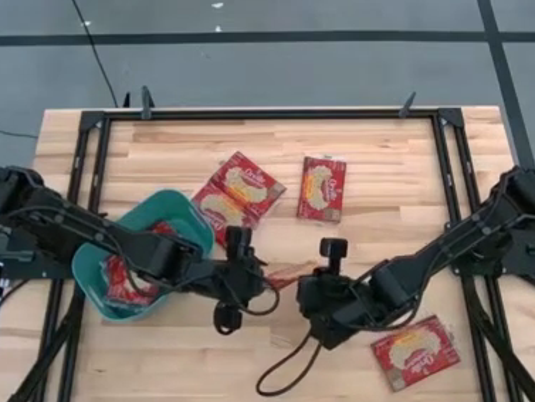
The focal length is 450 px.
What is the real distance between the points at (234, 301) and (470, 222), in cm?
41.1
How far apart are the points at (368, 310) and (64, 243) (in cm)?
59.3
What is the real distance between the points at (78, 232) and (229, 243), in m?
0.265
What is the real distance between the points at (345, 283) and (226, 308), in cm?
21.3
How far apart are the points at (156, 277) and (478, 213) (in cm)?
47.8
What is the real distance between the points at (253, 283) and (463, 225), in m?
0.335
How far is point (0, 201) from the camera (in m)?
0.661
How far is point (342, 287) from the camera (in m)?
0.756
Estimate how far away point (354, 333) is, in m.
0.681
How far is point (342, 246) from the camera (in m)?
0.810
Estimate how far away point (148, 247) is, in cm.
68.3
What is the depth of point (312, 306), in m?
0.755
